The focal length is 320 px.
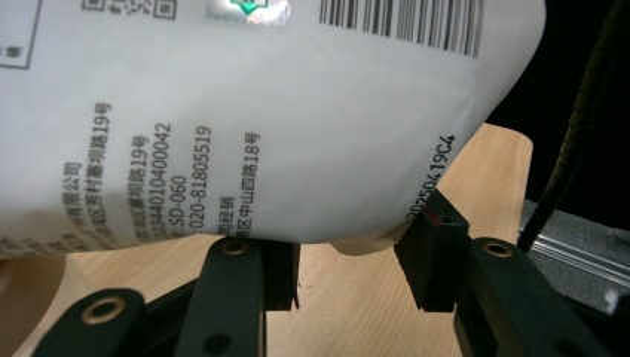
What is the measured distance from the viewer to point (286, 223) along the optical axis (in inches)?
2.53

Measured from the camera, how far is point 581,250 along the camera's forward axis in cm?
98.6

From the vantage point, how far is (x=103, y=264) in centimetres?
19.1

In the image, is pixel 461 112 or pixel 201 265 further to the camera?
pixel 201 265

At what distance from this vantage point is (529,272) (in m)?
0.06

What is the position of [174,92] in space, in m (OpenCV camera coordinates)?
(-0.024, -0.015, 0.055)

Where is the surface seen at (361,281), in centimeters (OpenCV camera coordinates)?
(2.7, 5.9, 18.6)

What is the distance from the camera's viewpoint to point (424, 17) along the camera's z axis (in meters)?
0.06

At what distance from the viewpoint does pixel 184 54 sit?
0.180 feet

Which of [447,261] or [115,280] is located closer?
[447,261]

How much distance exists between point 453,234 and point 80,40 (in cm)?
8.1

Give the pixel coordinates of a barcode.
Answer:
(401, 26)

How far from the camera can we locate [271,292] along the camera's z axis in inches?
3.03

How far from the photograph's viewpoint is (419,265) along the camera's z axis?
0.257 feet

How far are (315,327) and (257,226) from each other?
120 mm

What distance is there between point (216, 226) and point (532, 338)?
5.6 cm

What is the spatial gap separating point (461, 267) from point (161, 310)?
0.07 meters
